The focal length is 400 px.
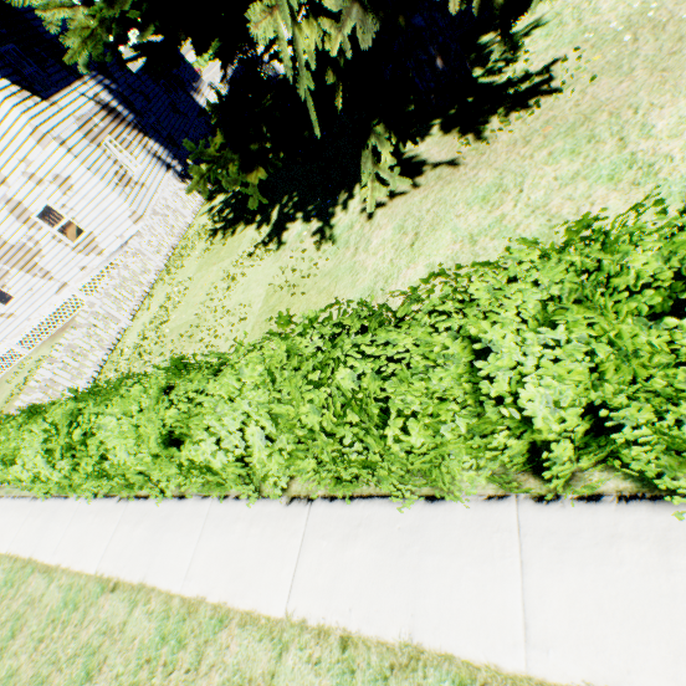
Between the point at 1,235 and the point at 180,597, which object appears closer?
the point at 180,597

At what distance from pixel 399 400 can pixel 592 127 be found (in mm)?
5388

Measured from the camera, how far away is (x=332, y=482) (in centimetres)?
399

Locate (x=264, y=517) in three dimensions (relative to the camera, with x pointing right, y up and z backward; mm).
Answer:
(-930, -2084, -4660)

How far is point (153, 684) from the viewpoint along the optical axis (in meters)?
4.19

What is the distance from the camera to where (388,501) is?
12.6 ft

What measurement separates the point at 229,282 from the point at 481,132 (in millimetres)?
6237

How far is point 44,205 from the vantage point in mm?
15117

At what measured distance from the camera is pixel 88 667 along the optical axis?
4907 mm

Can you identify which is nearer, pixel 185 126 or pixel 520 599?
pixel 520 599

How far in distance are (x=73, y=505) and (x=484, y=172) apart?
951 centimetres

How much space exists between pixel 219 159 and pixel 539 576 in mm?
7248

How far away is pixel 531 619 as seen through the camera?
8.72ft

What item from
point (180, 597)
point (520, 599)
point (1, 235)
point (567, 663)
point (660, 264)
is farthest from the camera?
point (1, 235)

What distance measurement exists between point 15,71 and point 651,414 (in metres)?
19.5

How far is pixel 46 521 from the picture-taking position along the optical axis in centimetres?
799

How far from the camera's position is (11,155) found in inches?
549

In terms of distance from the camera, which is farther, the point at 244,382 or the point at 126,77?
the point at 126,77

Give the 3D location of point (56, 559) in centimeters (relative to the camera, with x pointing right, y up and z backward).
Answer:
(-497, -379, -690)

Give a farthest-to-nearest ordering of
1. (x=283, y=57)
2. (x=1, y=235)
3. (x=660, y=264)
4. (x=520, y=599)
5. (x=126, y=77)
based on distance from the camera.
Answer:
(x=126, y=77)
(x=1, y=235)
(x=283, y=57)
(x=520, y=599)
(x=660, y=264)

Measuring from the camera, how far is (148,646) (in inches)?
179

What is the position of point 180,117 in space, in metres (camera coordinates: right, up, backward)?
(-9.08, 12.64, -23.33)

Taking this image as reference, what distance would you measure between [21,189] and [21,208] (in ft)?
2.49
